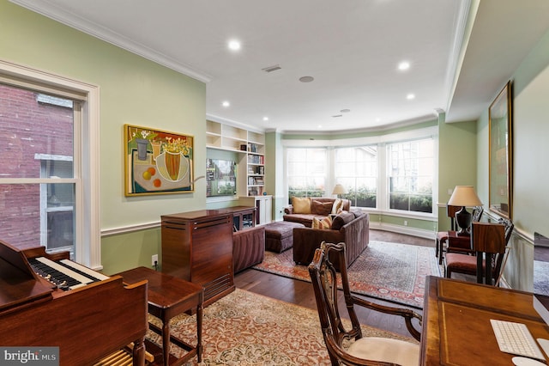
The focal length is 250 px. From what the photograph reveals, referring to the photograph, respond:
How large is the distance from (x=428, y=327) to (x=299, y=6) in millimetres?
2403

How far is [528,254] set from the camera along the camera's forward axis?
2.28m

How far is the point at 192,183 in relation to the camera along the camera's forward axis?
3.35 metres

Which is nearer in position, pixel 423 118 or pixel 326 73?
pixel 326 73

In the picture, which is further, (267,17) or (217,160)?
(217,160)

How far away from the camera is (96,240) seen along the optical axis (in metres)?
2.40

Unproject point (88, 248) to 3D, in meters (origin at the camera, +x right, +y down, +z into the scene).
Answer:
(-1.75, 0.62, 2.38)

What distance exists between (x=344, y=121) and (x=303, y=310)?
4.90 meters

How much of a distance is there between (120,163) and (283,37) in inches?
84.4

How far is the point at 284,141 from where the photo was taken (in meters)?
7.71

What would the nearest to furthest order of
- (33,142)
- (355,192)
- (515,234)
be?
1. (33,142)
2. (515,234)
3. (355,192)

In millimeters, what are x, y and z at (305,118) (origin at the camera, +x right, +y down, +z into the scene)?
(763, -1558, 6152)

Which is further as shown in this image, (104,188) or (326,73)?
(326,73)

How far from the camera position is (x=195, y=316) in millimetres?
2574

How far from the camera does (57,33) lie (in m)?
2.20

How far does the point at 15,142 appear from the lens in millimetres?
2078

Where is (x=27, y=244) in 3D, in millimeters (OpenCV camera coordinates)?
(-2095, 521, 2145)

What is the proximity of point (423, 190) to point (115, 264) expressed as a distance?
639cm

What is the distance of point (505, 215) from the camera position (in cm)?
285

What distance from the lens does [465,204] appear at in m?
3.16

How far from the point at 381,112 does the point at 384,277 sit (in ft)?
11.5

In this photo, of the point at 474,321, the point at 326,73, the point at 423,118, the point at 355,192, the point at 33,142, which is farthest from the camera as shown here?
the point at 355,192

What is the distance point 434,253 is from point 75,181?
5525 millimetres
